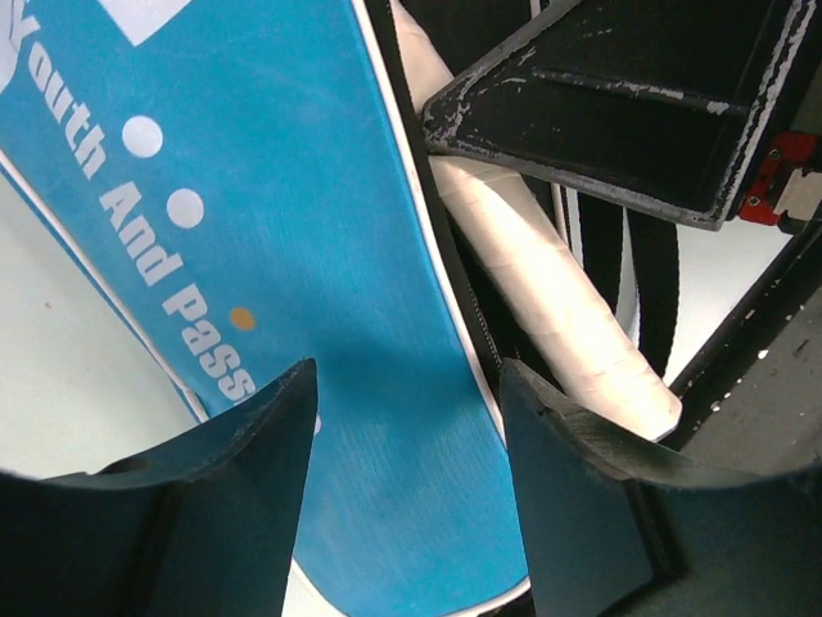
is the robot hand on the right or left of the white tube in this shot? left
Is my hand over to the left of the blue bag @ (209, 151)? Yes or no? no
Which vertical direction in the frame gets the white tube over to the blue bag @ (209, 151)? up
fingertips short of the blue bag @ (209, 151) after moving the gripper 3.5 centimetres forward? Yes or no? yes
